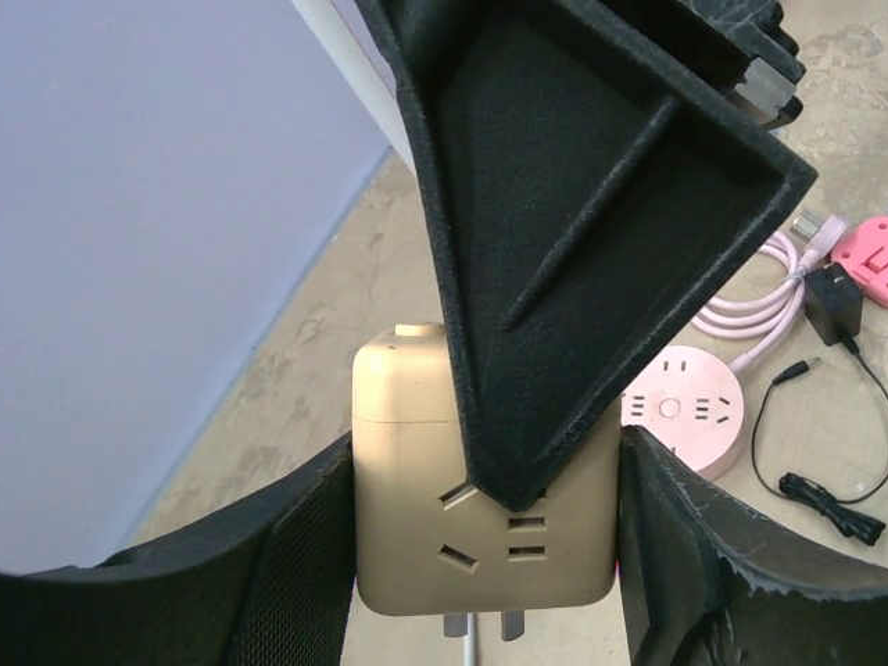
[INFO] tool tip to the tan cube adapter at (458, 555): 0.03 metres
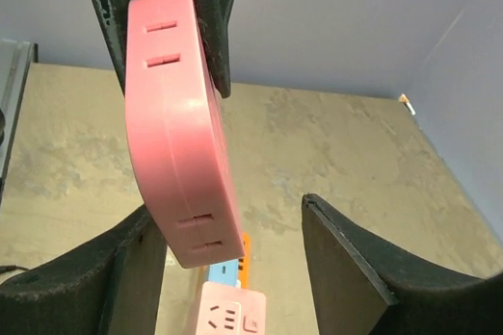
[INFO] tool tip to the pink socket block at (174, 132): 0.07 metres
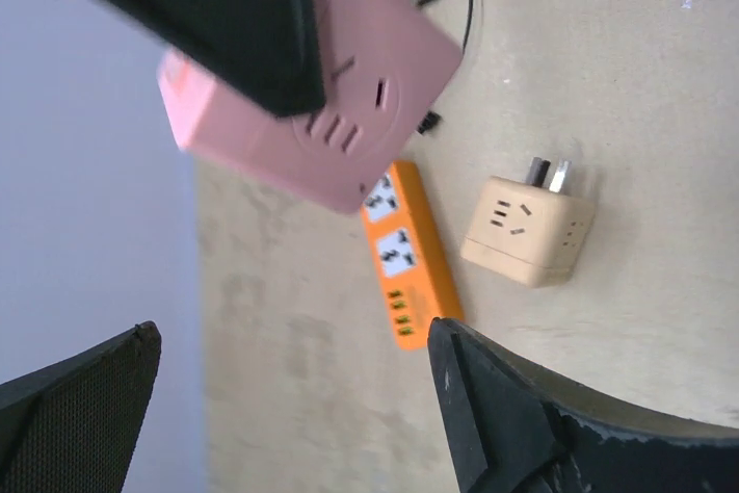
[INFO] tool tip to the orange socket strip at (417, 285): 0.22 metres
